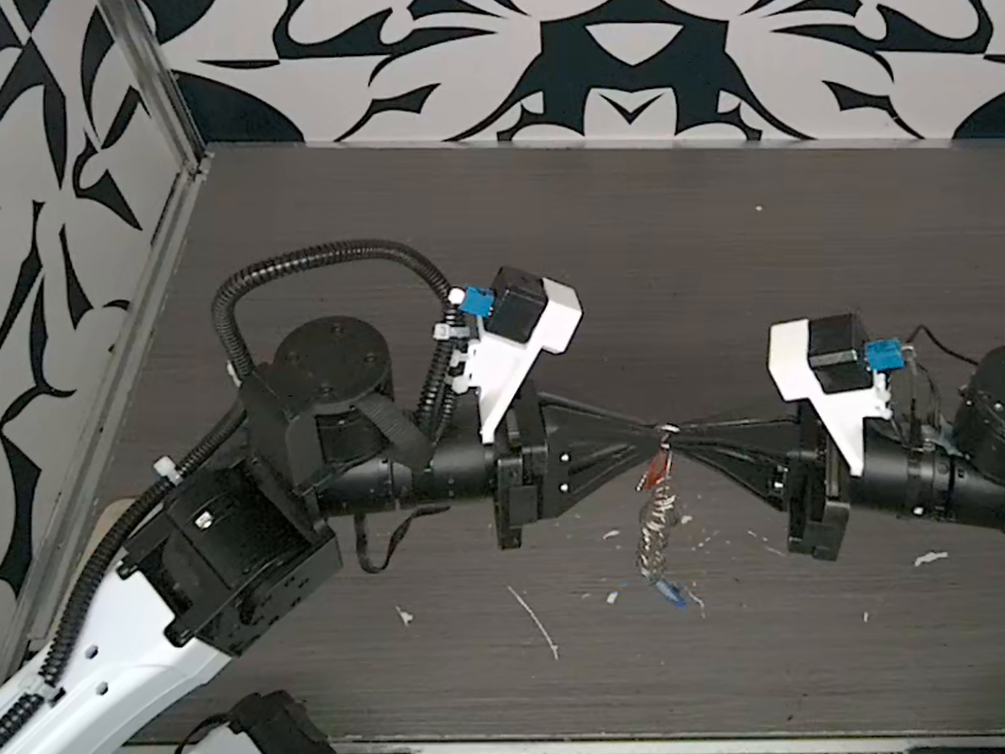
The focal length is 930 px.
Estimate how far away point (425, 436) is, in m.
0.517
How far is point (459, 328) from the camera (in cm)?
50.5
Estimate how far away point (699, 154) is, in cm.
125.7
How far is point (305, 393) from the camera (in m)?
0.448
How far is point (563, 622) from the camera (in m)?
0.847
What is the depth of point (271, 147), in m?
1.267
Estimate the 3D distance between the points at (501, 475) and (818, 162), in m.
0.873
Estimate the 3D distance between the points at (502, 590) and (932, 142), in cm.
83.0
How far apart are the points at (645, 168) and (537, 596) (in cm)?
58.2
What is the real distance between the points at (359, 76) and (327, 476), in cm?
80.5
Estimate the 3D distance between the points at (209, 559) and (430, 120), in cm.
84.9
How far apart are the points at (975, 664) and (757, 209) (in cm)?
55.8
